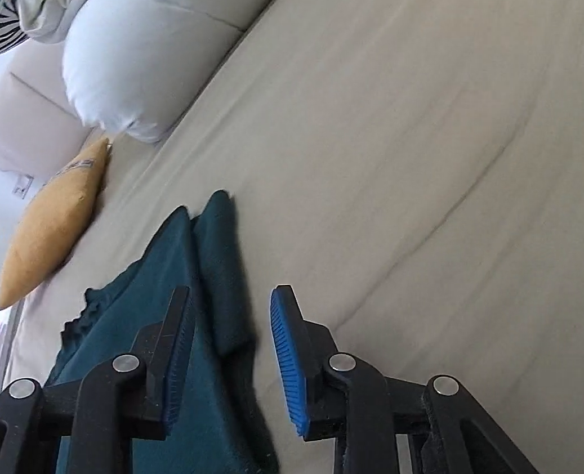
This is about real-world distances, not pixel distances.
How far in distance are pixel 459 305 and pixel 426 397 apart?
41mm

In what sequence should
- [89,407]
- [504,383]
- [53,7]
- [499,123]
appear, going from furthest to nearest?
1. [53,7]
2. [499,123]
3. [504,383]
4. [89,407]

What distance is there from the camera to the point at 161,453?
16.0cm

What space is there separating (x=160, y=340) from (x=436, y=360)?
8.4 centimetres

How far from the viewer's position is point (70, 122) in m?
1.454

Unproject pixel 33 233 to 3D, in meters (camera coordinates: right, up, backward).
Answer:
(-0.506, -0.002, -0.559)

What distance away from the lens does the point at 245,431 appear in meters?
0.142

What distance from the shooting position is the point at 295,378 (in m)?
0.080

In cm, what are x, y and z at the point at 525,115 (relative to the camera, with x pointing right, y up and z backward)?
(9.5, 4.4, -11.0)

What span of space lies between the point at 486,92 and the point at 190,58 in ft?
1.248

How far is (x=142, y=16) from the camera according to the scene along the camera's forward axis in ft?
1.072

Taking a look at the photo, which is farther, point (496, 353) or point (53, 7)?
point (53, 7)

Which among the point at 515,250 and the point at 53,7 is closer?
the point at 515,250

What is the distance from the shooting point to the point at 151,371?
0.241 feet

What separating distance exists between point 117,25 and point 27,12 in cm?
19.3

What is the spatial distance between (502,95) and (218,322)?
0.178 metres

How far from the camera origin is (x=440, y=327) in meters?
0.106

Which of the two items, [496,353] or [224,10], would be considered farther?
[224,10]

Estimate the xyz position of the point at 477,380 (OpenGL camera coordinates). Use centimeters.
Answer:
(5.8, -4.3, -9.0)

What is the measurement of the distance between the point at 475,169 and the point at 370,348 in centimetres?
7.7

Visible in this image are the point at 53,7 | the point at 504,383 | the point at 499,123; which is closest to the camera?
the point at 504,383

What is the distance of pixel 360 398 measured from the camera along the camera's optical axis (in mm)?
71

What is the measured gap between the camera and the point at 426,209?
131 millimetres
